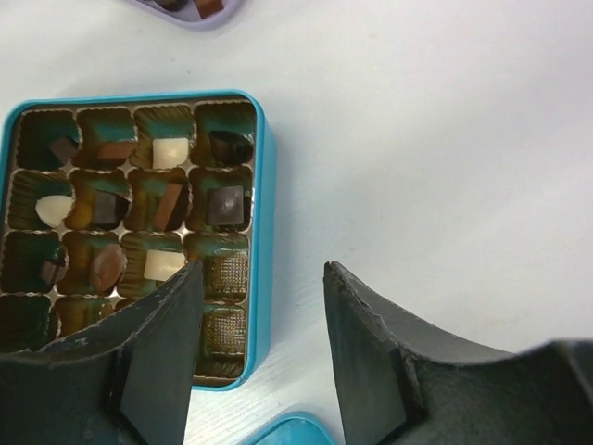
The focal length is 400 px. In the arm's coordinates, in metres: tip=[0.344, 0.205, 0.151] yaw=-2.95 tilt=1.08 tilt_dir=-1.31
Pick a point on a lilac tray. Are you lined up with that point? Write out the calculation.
Lilac tray: at (188, 20)
Spot straight below the gripper: (290, 283)
Error right in the image ≈ -0.080 m
Error up in the image ≈ 0.212 m
Image right, in the arm's axes = (cos(yaw), sin(yaw)) = (cos(-2.95), sin(-2.95)) = (-0.982, -0.190)
Image up, in the arm's axes = (-sin(yaw), cos(yaw)) = (0.190, -0.982)
Move = error right × image right + error up × image up = -0.080 × (-0.982, -0.190) + 0.212 × (0.190, -0.982) = (0.119, -0.193) m
New position = tip + move = (0.344, 0.205) + (0.119, -0.193) = (0.463, 0.012) m
Distance to move = √(0.119² + (-0.193)²) = 0.227 m
Lined up (within 0.02 m)? 0.227 ≥ 0.02, so no
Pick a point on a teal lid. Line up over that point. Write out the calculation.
Teal lid: at (296, 428)
Spot straight below the gripper: (290, 283)
Error right in the image ≈ 0.004 m
Error up in the image ≈ -0.096 m
Image right, in the arm's axes = (cos(yaw), sin(yaw)) = (cos(-2.95), sin(-2.95)) = (-0.982, -0.190)
Image up, in the arm's axes = (-sin(yaw), cos(yaw)) = (0.190, -0.982)
Move = error right × image right + error up × image up = 0.004 × (-0.982, -0.190) + (-0.096) × (0.190, -0.982) = (-0.022, 0.094) m
New position = tip + move = (0.344, 0.205) + (-0.022, 0.094) = (0.322, 0.299) m
Distance to move = √((-0.022)² + 0.094²) = 0.097 m
Lined up before moving (within 0.02 m)? 0.097 ≥ 0.02, so no
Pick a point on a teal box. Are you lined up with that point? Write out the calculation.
Teal box: at (38, 306)
Spot straight below the gripper: (290, 283)
Error right in the image ≈ -0.172 m
Error up in the image ≈ -0.016 m
Image right, in the arm's axes = (cos(yaw), sin(yaw)) = (cos(-2.95), sin(-2.95)) = (-0.982, -0.190)
Image up, in the arm's axes = (-sin(yaw), cos(yaw)) = (0.190, -0.982)
Move = error right × image right + error up × image up = -0.172 × (-0.982, -0.190) + (-0.016) × (0.190, -0.982) = (0.166, 0.048) m
New position = tip + move = (0.344, 0.205) + (0.166, 0.048) = (0.510, 0.253) m
Distance to move = √(0.166² + 0.048²) = 0.173 m
Lined up (within 0.02 m)? 0.173 ≥ 0.02, so no
